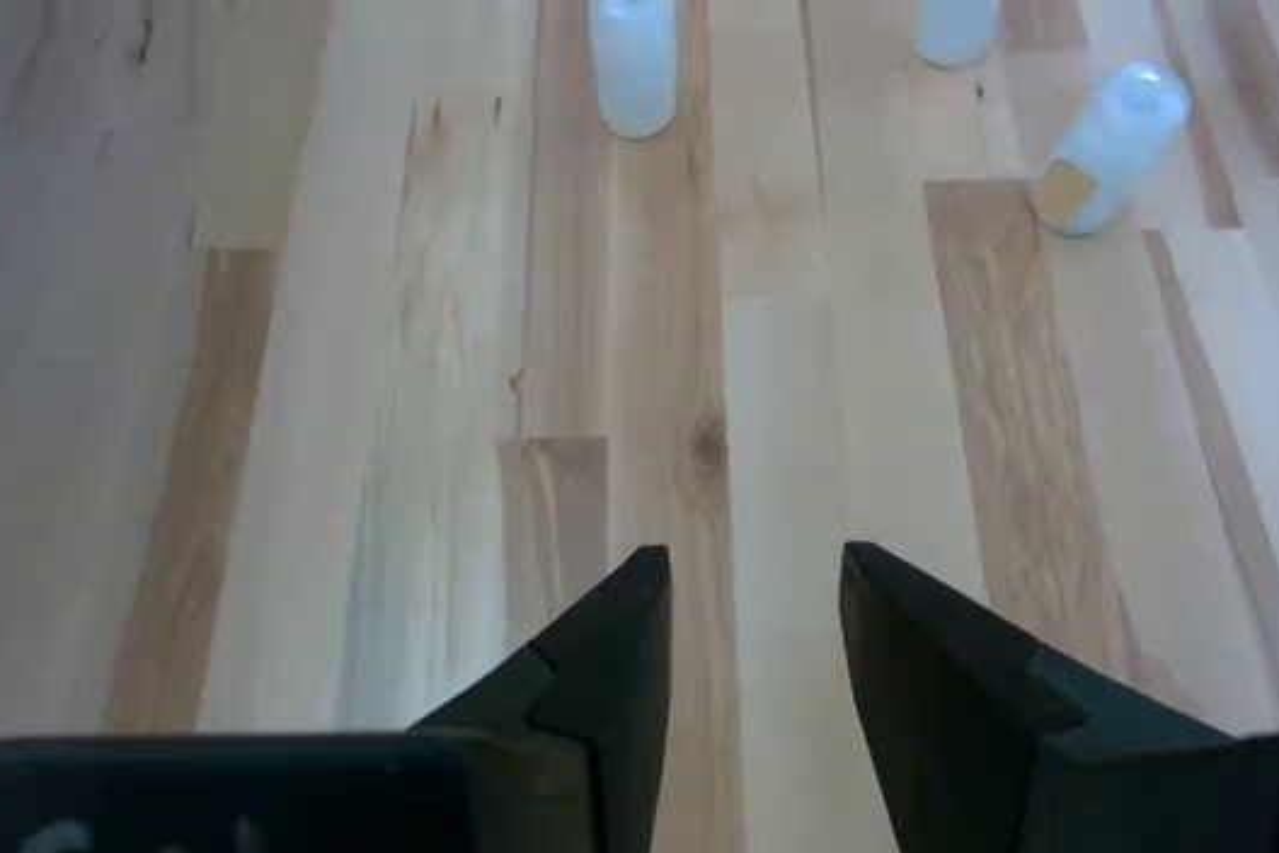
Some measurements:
The small white bottle @ (1120, 136) lies at roughly 27.8 cm from the camera.
The width of the small white bottle @ (1120, 136) is 3.2 cm.
